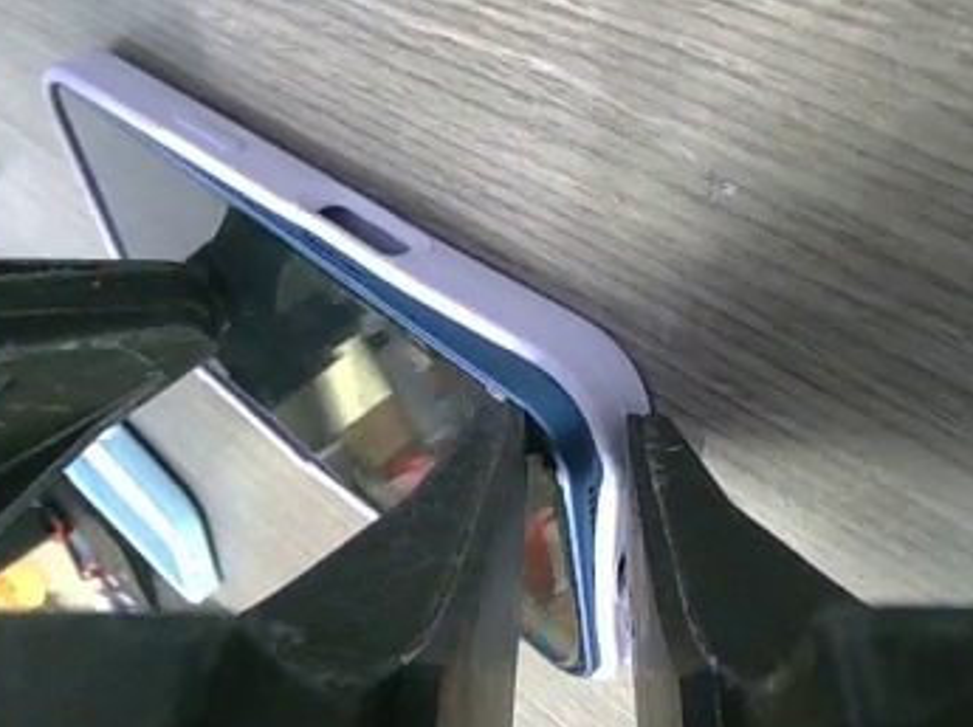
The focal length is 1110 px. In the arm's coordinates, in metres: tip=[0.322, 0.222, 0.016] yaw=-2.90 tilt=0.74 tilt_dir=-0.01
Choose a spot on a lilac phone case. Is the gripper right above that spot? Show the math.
Lilac phone case: at (455, 291)
Where the gripper would land: (575, 436)
Error right in the image ~ -0.025 m
Error up in the image ~ 0.010 m
Image right, in the arm's axes = (cos(yaw), sin(yaw)) = (cos(-2.90), sin(-2.90)) = (-0.971, -0.239)
Image up, in the arm's axes = (-sin(yaw), cos(yaw)) = (0.239, -0.971)
Move = error right * image right + error up * image up = -0.025 * (-0.971, -0.239) + 0.010 * (0.239, -0.971) = (0.027, -0.004) m
Target = tip + move = (0.322, 0.222) + (0.027, -0.004) = (0.349, 0.218) m
Length of the move = sqrt(0.027**2 + (-0.004)**2) = 0.027 m
Lined up (within 0.02 m)? 0.027 >= 0.02, so no
